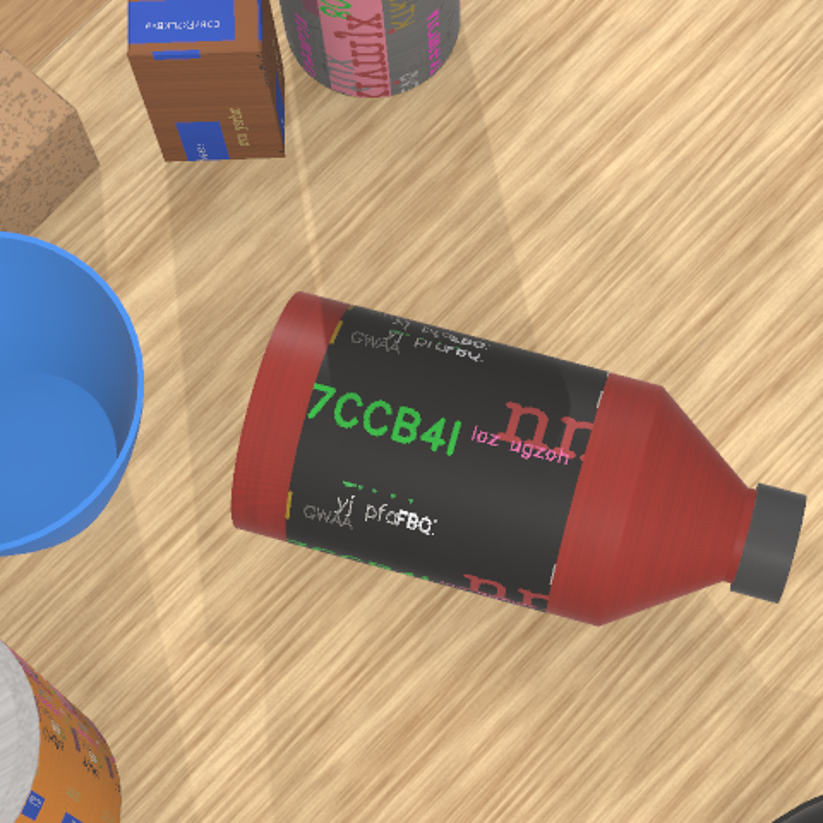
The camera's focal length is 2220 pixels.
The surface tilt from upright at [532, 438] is 86°.
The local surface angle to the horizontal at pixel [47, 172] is 90°.
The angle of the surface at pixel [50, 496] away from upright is 90°.
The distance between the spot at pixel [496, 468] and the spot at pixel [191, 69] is 14.0 centimeters.
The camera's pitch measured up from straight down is 17°.
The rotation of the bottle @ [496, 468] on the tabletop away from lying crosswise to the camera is 16°.
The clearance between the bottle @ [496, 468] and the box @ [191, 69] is 5.7 centimeters.
